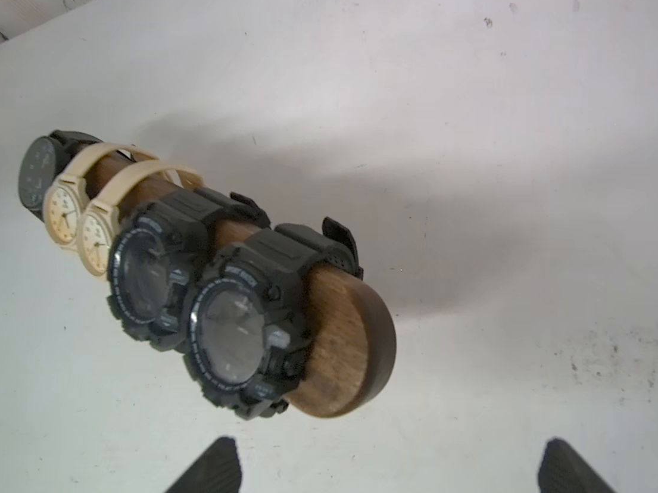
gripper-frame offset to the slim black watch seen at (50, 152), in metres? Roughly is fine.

left 0.19, up 0.02, forward 0.16

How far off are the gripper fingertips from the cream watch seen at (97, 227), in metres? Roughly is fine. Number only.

0.18

